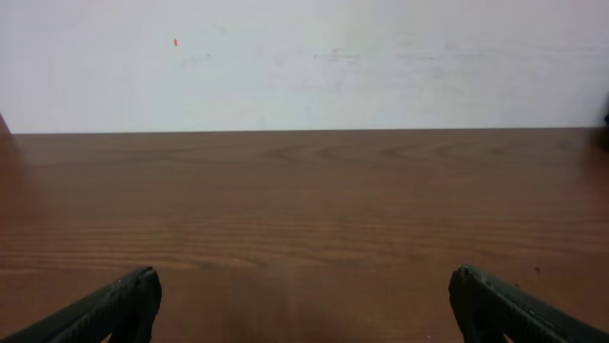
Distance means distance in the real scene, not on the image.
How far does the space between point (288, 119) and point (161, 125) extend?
25.1 centimetres

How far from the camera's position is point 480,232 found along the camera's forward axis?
14.39 inches

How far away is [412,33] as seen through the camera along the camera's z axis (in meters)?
0.542

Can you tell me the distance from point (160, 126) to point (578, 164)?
0.754 metres

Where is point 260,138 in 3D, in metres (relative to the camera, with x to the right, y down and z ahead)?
(-0.089, -0.063, 0.586)

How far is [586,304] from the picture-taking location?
28.4cm

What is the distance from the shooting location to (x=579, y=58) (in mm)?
580

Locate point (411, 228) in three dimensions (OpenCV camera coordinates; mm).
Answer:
(126, 68, 373)

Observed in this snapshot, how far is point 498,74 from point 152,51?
639 mm

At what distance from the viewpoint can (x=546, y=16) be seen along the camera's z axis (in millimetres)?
539

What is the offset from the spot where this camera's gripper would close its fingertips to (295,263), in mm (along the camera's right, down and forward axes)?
(-11, 62, 228)

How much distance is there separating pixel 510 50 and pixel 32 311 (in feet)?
2.517

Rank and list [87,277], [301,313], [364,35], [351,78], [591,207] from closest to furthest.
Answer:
[301,313]
[87,277]
[591,207]
[364,35]
[351,78]

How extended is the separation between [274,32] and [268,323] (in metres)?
0.455

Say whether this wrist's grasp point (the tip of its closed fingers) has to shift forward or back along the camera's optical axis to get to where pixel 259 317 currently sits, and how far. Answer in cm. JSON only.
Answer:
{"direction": "forward", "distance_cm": 17.4}

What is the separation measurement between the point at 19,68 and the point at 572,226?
891 millimetres

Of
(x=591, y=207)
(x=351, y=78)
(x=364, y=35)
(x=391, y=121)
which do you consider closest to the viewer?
(x=591, y=207)

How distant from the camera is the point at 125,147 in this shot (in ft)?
1.801

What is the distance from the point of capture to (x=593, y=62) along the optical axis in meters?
0.585

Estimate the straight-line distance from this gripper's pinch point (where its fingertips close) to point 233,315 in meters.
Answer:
0.208

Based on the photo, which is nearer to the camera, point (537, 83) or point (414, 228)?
point (414, 228)

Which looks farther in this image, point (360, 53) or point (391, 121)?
point (391, 121)

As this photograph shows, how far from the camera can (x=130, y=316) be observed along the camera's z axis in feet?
0.262

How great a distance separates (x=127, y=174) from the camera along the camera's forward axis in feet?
1.539

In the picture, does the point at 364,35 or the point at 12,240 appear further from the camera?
the point at 364,35

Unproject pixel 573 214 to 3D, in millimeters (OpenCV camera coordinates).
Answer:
(344, 55, 396)

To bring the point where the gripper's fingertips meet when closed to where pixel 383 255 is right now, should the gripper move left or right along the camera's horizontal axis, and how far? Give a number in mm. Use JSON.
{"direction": "right", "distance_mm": 84}
